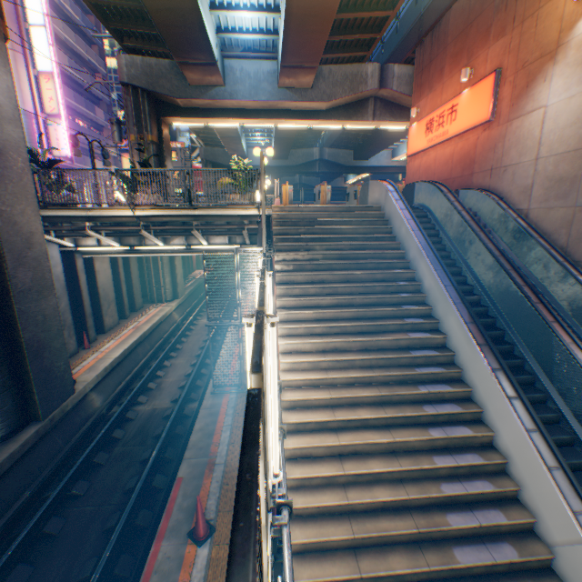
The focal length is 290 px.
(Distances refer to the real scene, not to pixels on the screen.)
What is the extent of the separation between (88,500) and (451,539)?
8.39 metres

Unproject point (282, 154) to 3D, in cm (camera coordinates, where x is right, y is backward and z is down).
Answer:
(-108, -3650, -1717)

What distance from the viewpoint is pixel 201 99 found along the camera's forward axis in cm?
1803

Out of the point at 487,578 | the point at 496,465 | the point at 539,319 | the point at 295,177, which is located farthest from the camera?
the point at 295,177

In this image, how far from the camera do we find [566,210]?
8367 mm

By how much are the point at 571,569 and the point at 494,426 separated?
1.96m

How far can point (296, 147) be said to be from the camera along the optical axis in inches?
1550

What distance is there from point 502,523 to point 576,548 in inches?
33.2

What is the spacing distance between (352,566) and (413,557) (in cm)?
94

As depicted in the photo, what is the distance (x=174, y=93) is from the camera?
17.8m

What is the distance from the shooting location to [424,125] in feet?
50.3

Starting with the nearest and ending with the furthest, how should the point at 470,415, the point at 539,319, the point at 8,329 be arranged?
the point at 470,415
the point at 539,319
the point at 8,329

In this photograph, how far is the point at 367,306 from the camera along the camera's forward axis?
7.60 meters

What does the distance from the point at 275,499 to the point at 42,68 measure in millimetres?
38146

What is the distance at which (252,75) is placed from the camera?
1795 cm

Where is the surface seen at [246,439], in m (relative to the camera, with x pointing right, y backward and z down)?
(-0.17, -1.11, 0.57)

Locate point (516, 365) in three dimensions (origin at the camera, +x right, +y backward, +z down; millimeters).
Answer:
(5460, -7031, 1791)

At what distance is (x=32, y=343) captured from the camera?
8.30 m

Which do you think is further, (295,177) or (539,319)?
(295,177)

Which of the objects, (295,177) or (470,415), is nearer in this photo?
(470,415)

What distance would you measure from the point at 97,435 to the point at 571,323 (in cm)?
1450

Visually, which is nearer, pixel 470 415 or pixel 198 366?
pixel 470 415

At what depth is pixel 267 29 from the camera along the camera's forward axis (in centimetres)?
1529
